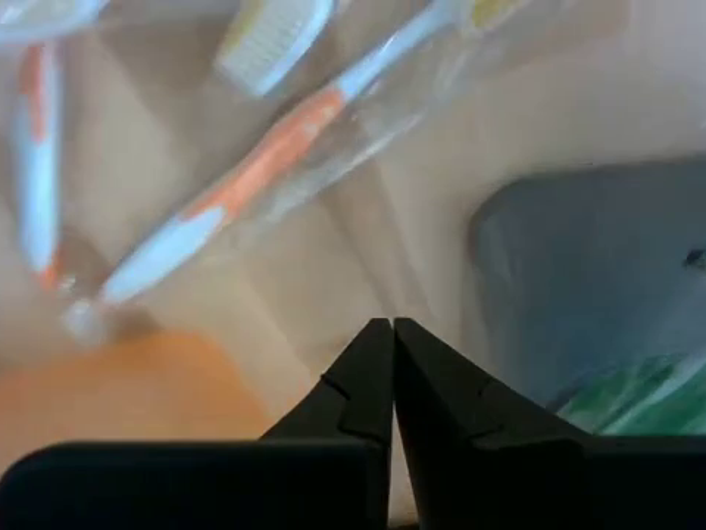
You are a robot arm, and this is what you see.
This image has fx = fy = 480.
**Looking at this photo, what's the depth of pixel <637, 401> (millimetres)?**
190

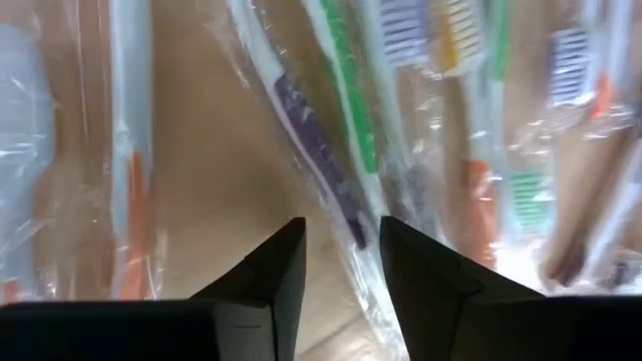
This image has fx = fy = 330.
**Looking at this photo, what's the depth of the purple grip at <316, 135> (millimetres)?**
102

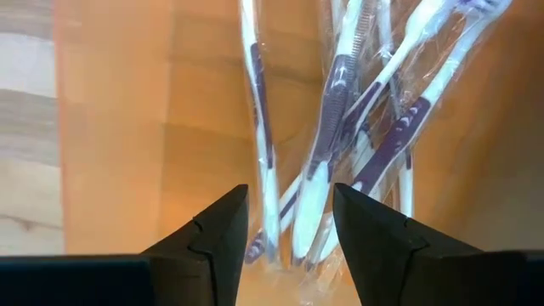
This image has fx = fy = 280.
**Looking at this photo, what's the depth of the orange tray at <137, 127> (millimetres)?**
159

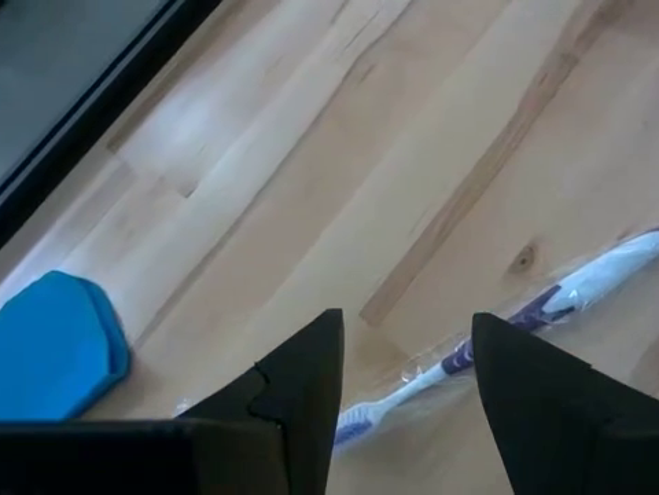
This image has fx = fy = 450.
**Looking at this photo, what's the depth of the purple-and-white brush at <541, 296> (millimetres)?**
182

